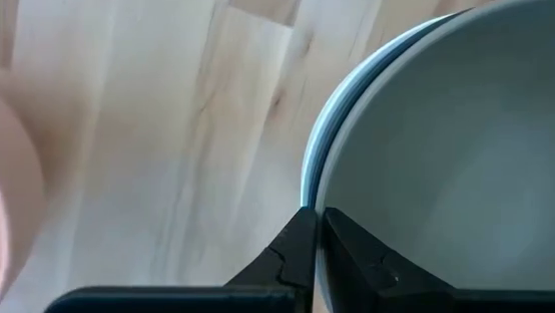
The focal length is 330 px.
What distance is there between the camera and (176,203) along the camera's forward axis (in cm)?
20.5

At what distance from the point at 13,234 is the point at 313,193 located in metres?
0.114

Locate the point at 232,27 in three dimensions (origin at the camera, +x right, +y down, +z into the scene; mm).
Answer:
(-25, -72, 185)

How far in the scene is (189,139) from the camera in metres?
0.197

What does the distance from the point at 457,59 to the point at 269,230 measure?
0.497ft

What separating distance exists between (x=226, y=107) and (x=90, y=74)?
2.93 inches

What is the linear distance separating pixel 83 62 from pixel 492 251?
0.223 metres

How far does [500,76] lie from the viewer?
0.115 meters

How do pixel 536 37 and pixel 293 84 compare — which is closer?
pixel 536 37

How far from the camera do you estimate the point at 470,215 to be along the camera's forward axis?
5.22 inches

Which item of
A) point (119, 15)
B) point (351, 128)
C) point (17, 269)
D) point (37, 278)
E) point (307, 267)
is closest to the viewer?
point (307, 267)

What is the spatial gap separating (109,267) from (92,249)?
0.63 inches

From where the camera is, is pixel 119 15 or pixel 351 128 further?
pixel 119 15

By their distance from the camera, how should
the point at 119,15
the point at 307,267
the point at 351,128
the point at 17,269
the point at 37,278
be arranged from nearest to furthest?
the point at 307,267
the point at 351,128
the point at 17,269
the point at 119,15
the point at 37,278

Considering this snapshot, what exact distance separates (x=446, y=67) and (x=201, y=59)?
129 millimetres

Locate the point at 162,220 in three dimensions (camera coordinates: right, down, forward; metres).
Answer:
(-0.072, 0.040, 0.207)

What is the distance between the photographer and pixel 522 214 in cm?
13.2

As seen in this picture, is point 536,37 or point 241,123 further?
point 241,123

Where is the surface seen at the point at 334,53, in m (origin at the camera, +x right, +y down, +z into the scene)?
(0.034, -0.061, 0.194)

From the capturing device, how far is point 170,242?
0.211 meters

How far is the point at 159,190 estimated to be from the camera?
202mm

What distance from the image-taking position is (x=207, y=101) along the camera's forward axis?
0.632 ft

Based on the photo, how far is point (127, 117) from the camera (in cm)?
19.0
